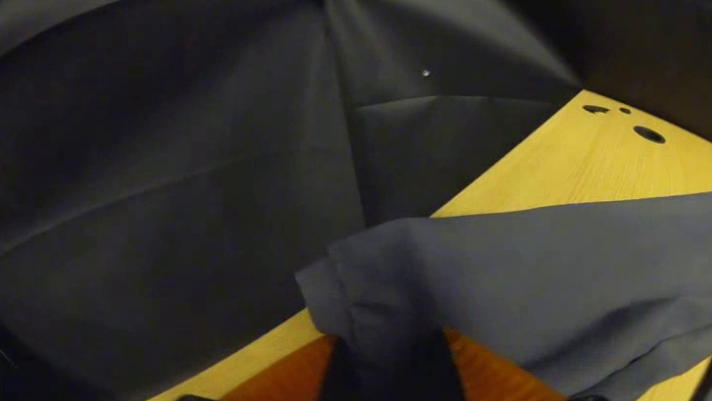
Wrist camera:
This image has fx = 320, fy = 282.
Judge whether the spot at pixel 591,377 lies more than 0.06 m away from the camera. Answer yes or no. Yes
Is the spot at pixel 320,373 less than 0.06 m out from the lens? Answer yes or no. No
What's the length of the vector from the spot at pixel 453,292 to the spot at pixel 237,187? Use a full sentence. The spot at pixel 453,292 and the spot at pixel 237,187 are 0.398 m apart.
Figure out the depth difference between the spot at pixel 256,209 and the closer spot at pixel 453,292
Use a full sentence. The camera's distance to the spot at pixel 256,209 is greater than its distance to the spot at pixel 453,292 by 0.341 m.
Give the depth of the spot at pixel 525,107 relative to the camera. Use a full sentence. The picture puts the spot at pixel 525,107 at a depth of 0.491 m.
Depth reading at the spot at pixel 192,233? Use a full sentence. In camera coordinates, the spot at pixel 192,233 has a depth of 0.445 m.
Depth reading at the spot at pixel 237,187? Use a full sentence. The estimated depth of the spot at pixel 237,187 from the camera is 0.462 m.
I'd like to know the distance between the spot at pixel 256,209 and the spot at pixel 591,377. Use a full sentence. Taking depth into account, the spot at pixel 256,209 and the spot at pixel 591,377 are 0.485 m apart.
